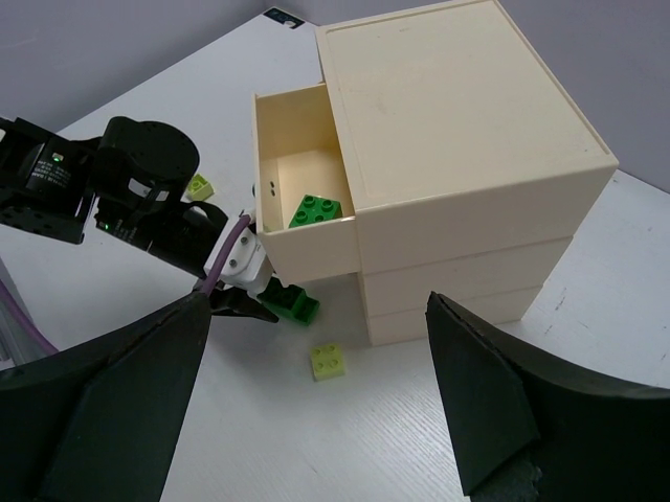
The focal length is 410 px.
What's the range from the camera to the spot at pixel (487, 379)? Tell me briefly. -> About 0.094 m.
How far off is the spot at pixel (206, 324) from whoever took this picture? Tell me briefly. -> It's about 0.149 m away.
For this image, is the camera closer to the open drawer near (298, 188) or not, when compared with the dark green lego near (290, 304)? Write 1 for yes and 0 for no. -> 1
